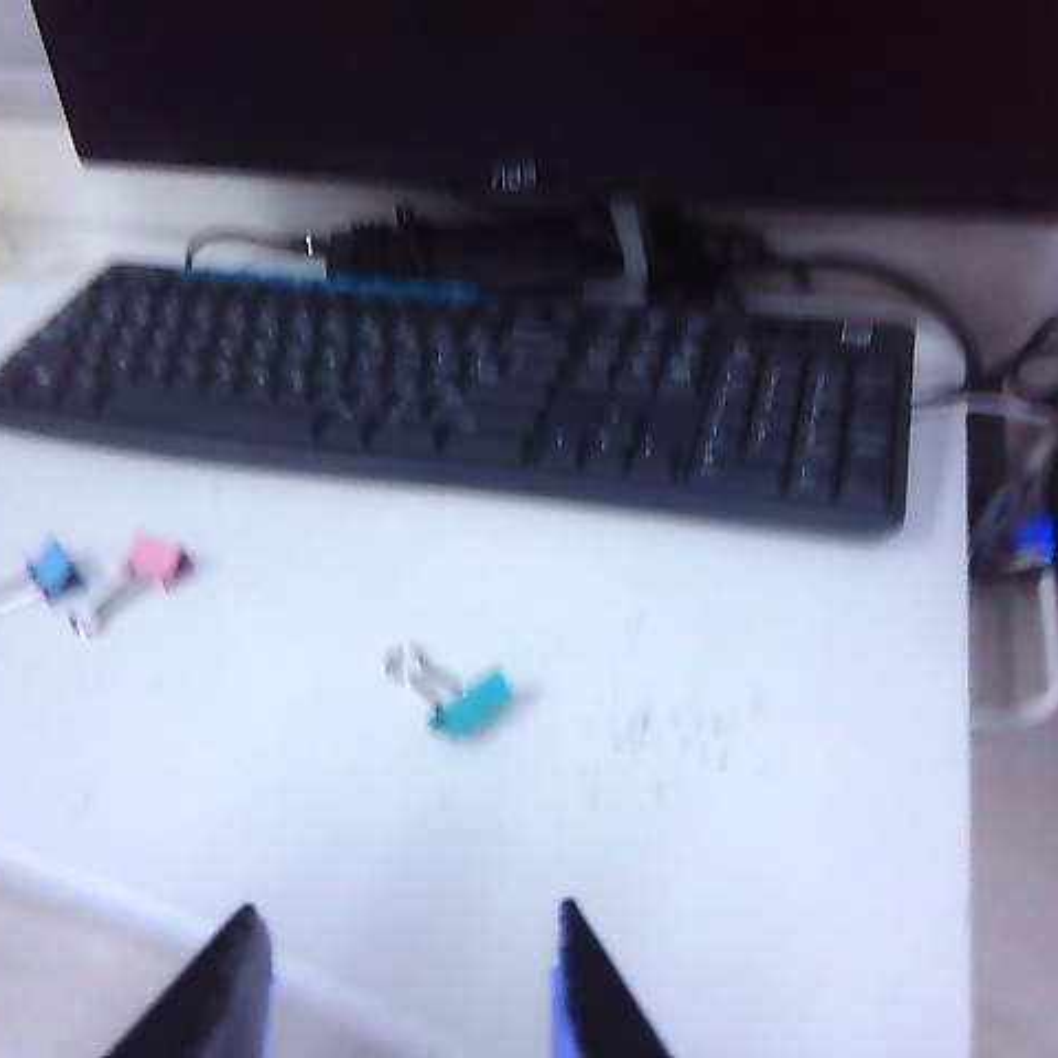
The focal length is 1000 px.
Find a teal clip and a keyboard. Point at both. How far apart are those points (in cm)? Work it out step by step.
Teal clip: pixel (461, 706), depth ≈ 31.8 cm
Keyboard: pixel (702, 413), depth ≈ 42.8 cm
Offset in the image plane ≈ 14.3 cm
Depth offset = 42.8 - 31.8 = 11.0 cm
Straight-line distance = √(offset in the image plane² + depth offset²) = √(14.3² + 11.0²) = 18.0 cm
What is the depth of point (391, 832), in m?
0.296
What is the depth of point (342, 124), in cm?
51.0
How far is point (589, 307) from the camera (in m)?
0.498
